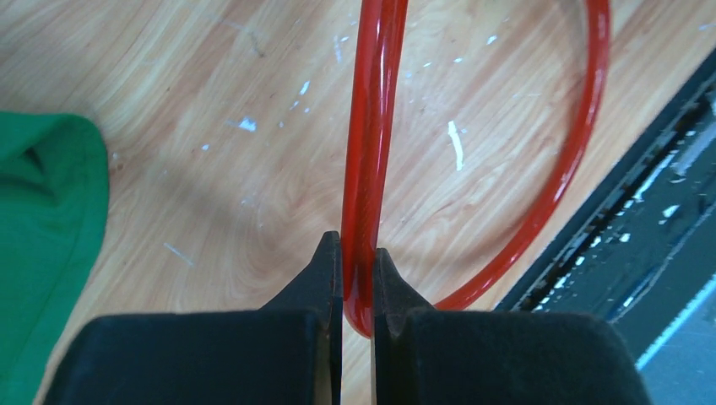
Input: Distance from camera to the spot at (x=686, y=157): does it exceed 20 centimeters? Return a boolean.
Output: true
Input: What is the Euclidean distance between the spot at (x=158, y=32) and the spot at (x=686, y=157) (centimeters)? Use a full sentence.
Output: Between the spot at (x=158, y=32) and the spot at (x=686, y=157), the distance is 38.3 centimeters.
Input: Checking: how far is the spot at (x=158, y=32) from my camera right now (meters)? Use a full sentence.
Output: From the viewpoint of this photo, the spot at (x=158, y=32) is 0.203 meters away.
